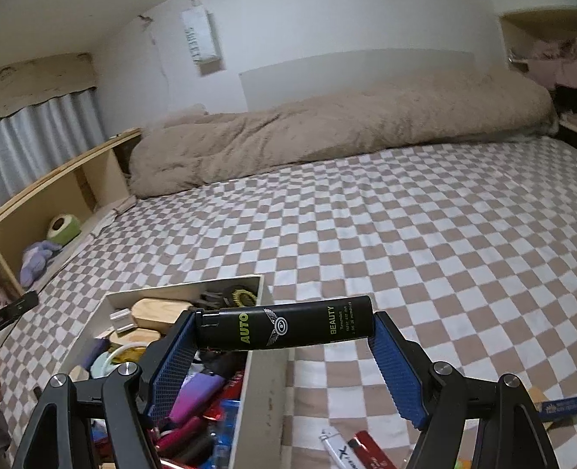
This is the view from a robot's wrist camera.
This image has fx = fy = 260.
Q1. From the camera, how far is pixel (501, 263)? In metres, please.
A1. Estimated at 0.325 m.

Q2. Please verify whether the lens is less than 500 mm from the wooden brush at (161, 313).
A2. Yes.

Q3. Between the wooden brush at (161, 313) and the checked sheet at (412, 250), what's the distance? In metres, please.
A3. approx 0.399 m

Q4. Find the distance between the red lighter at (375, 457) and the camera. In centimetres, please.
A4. 16.8 cm from the camera.

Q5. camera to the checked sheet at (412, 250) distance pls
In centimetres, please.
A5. I'd say 42.0 cm.

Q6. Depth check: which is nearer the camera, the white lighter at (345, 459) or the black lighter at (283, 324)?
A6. the black lighter

